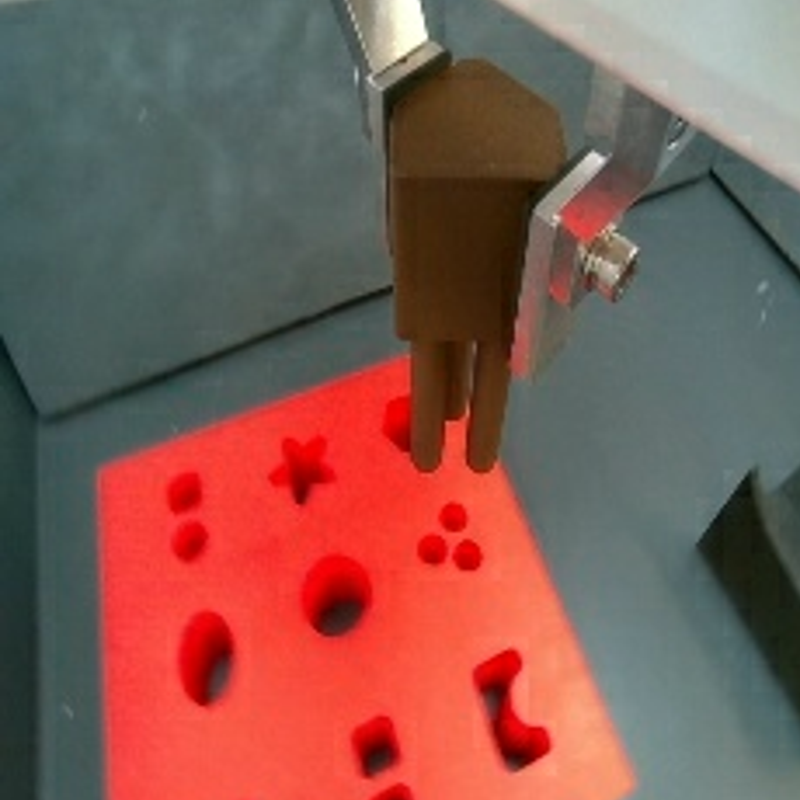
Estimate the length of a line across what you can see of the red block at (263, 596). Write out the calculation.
Real size ≈ 24.3 cm
Opposite edges: (102, 596), (554, 596)
Size in pixels = 554 − 102 = 452 px
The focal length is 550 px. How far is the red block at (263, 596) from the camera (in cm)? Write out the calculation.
Distance = focal length × real size ÷ size in pixels = 550 × 24.3 ÷ 452 = 29.6 cm
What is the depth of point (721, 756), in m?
0.313
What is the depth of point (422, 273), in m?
0.131
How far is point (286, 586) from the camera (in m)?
0.296
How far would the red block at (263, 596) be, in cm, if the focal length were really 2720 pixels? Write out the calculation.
Distance = focal length × real size ÷ size in pixels = 2720 × 24.3 ÷ 452 = 146.2 cm
